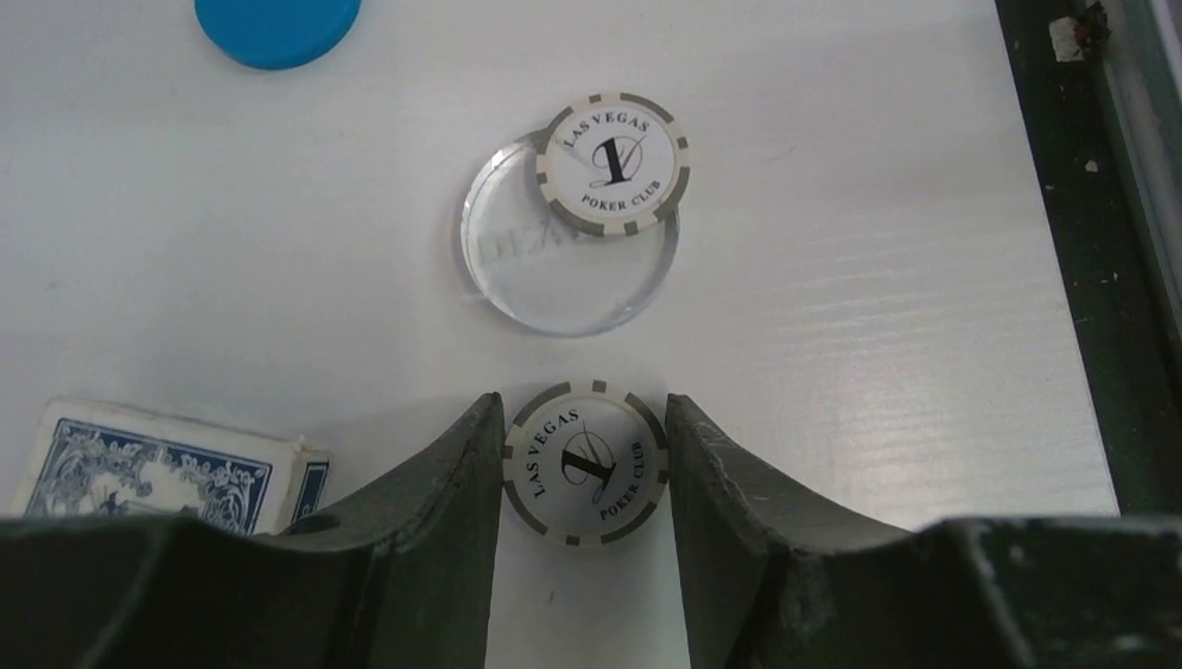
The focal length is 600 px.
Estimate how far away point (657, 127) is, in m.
0.156
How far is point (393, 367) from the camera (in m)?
0.160
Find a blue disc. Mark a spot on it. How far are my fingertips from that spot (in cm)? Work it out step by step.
Where the fingertips would meet: pixel (587, 408), depth ~ 14.9 cm
Blue disc: pixel (272, 34), depth ~ 18.0 cm
Forward = object depth - fingertip depth = 18.0 - 14.9 = 3.1 cm
Right of the fingertips ~ -9.6 cm
Down from the fingertips ~ -10.9 cm
Total distance = sqrt(forward**2 + right**2 + down**2) = sqrt(3.1**2 + (-9.6)**2 + (-10.9)**2) = 14.9 cm
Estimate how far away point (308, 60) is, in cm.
18.0
